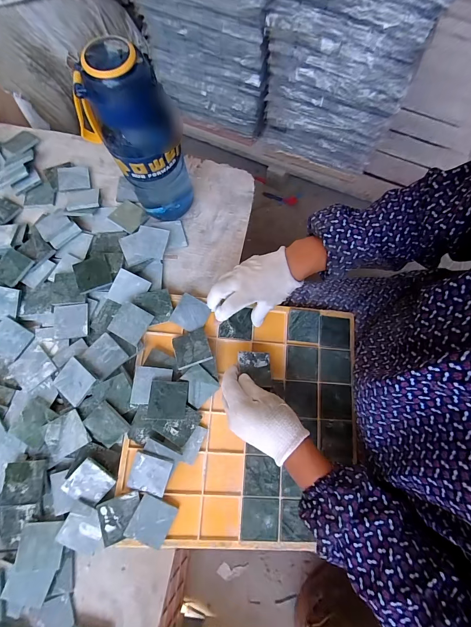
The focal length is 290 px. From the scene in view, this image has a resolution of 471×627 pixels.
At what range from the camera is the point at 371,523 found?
28.3 centimetres

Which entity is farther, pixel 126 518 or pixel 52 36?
pixel 52 36

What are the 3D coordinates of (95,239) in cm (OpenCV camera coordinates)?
(-22.2, -11.9, 47.5)

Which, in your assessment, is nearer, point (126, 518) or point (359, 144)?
point (126, 518)

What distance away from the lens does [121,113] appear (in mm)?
301

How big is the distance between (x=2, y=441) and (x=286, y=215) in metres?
0.97

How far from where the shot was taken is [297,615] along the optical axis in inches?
29.13

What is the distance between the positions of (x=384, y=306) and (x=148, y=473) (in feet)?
1.35

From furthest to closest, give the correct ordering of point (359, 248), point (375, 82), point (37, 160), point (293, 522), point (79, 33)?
point (79, 33)
point (375, 82)
point (37, 160)
point (293, 522)
point (359, 248)

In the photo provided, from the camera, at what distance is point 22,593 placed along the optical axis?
1.174 ft

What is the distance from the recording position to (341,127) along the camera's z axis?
2.678 feet

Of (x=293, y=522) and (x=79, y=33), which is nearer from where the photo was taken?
(x=293, y=522)

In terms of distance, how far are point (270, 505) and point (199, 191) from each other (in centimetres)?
49.4

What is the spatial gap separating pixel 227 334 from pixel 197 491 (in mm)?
217

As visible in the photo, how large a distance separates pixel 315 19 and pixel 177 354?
2.509ft

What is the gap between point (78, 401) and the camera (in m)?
0.40

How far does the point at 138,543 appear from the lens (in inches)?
14.88

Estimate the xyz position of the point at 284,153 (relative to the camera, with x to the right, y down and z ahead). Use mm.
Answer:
(164, -534, 966)

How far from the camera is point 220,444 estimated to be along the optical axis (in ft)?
1.37

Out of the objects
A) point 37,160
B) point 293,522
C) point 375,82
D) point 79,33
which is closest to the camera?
point 293,522

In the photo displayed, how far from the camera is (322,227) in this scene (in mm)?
361

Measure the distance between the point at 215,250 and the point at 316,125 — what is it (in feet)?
2.07

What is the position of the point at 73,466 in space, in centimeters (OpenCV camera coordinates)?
(-21.0, 20.0, 39.0)
